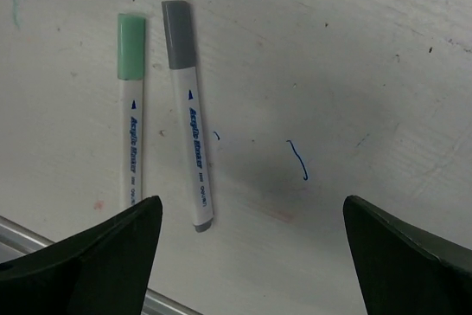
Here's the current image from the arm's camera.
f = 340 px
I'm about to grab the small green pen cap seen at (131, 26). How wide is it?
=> Around 1.3 cm across.
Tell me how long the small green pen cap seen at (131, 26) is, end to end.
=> 3.1 cm end to end.
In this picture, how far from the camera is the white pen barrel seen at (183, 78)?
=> Roughly 16.6 cm from the viewpoint.
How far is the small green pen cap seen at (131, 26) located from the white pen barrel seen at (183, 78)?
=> They're about 3.5 cm apart.
